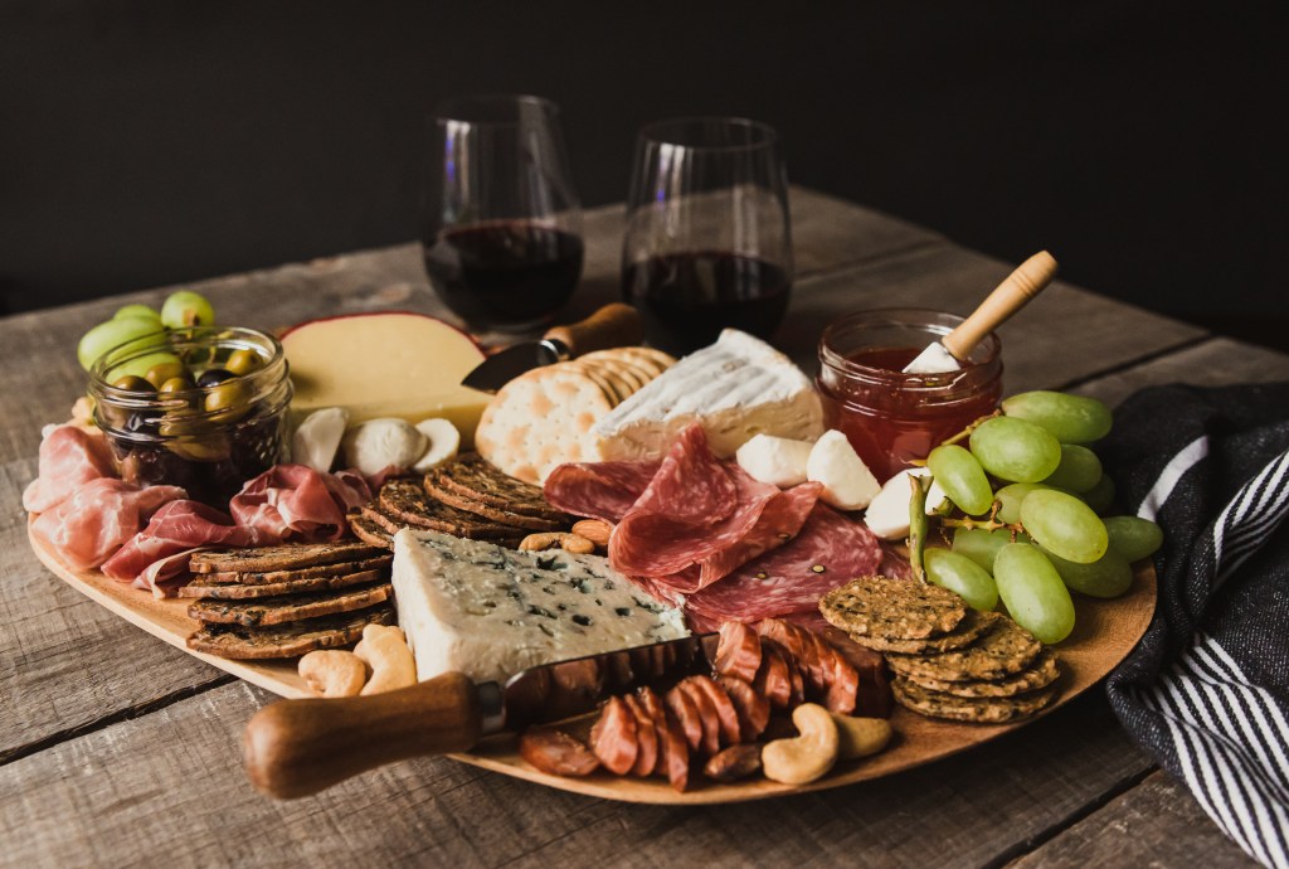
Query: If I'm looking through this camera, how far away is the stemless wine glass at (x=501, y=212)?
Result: Around 35.3 in.
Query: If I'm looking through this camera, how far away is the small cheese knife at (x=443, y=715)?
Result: Around 22.3 in.
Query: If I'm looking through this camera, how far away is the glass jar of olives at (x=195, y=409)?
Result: Around 28.0 in.
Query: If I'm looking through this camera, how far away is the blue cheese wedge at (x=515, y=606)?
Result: Around 25.0 in.
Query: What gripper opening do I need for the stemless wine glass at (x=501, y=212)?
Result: Around 3.2 in.
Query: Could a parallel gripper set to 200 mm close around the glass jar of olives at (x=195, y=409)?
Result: Yes.
